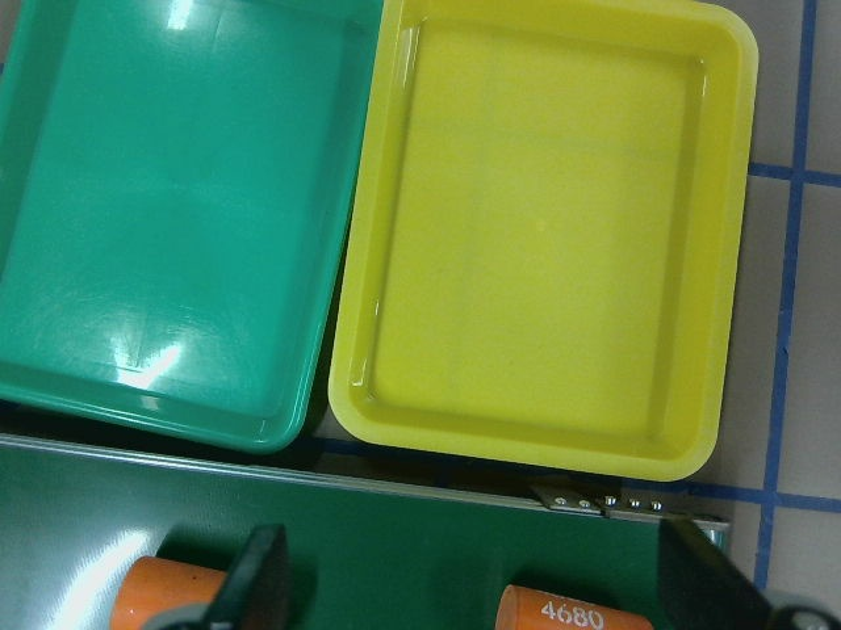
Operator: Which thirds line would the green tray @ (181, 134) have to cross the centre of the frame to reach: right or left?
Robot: right
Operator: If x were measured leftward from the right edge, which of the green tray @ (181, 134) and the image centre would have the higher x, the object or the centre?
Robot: the object
